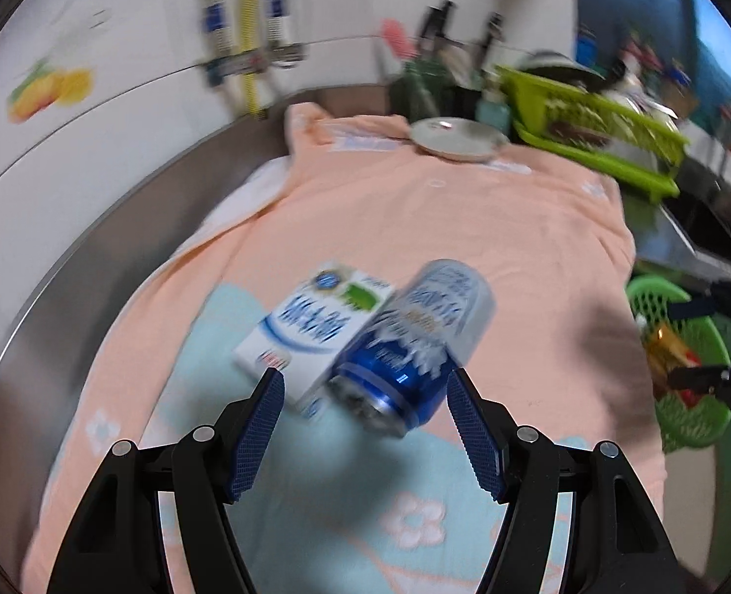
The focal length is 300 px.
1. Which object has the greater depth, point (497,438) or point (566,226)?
point (566,226)
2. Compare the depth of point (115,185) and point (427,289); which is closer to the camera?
point (427,289)
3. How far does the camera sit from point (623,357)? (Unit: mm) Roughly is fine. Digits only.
194
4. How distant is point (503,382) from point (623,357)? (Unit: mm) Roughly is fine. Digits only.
130
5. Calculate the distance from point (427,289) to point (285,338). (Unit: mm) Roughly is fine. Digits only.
95
